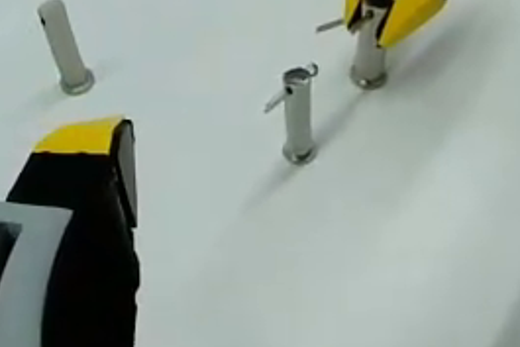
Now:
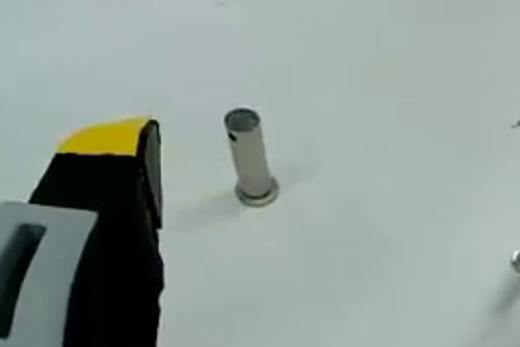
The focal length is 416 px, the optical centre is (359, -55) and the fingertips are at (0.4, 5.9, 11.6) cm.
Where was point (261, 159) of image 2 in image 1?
[73, 46]
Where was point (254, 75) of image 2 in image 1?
out of view
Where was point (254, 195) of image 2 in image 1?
[72, 84]
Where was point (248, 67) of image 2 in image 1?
out of view
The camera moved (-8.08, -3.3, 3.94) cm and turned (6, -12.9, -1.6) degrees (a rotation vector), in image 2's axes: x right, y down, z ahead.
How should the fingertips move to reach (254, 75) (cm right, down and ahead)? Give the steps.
Match in image 1: out of view, so can't triangulate
Depth ≈ 32.8 cm
Right of the camera ≈ -8.8 cm
Down from the camera ≈ 10.9 cm
From the fingertips = (right, down, depth) - fingertips = (-8.8, 10.9, 32.8) - (0.4, 5.9, 11.6) = (-9.2, 5.0, 21.2) cm
Would closing now pinch that exact spot? no
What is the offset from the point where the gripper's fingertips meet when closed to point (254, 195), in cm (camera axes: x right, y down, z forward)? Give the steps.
Match in image 1: (72, 84)
Lens distortion: too large to triangulate
Depth ≈ 20.7 cm
Right of the camera ≈ -6.2 cm
Down from the camera ≈ 14.7 cm
From the fingertips = (right, down, depth) - fingertips = (-6.2, 14.7, 20.7) - (0.4, 5.9, 11.6) = (-6.6, 8.8, 9.1) cm
Would closing now pinch that exact spot? no
